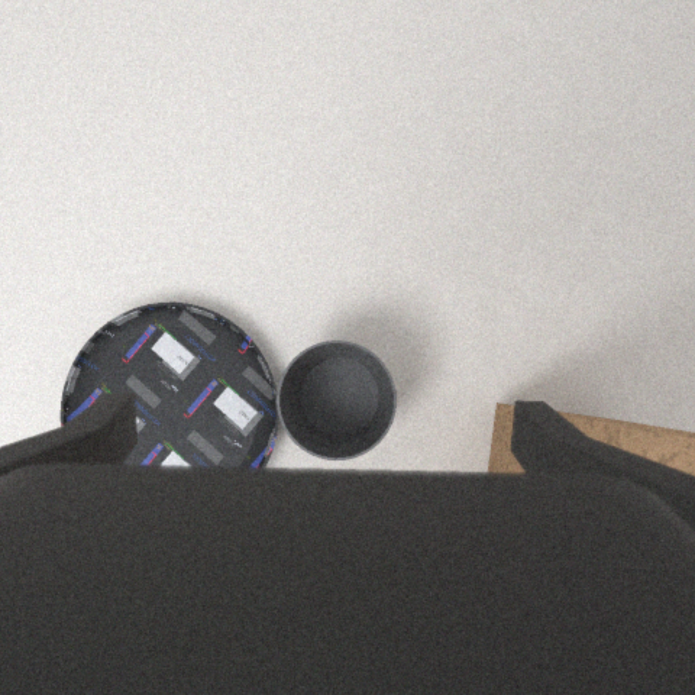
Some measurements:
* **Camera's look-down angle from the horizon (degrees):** 87
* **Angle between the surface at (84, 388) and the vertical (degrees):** 60
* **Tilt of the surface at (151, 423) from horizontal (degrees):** 0
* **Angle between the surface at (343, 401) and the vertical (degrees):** 90
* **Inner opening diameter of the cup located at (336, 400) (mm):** 58
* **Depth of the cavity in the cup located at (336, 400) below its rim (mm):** 59
